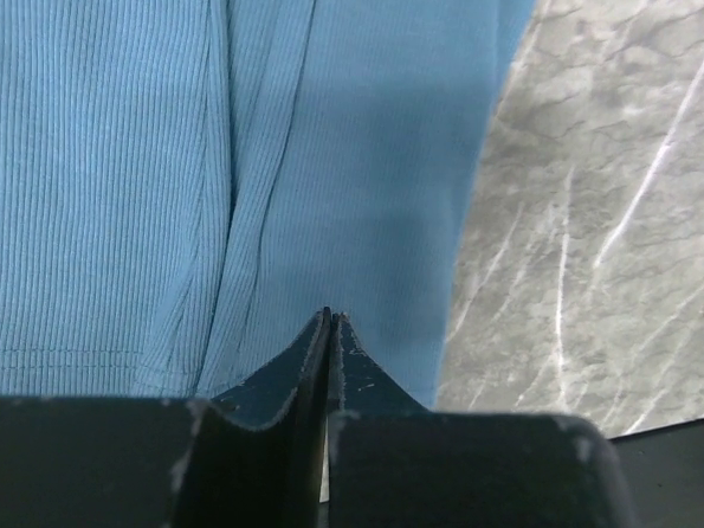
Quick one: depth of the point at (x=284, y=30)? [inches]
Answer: That's 5.3in.
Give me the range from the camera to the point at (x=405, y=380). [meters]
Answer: It's roughly 0.186m from the lens.
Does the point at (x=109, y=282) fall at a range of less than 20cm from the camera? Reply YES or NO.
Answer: YES
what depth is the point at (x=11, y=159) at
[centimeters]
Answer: Approximately 12.8cm.
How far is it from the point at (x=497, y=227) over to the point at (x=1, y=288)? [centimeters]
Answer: My estimate is 17.1cm.
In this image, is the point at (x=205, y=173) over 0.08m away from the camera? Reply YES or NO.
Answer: YES
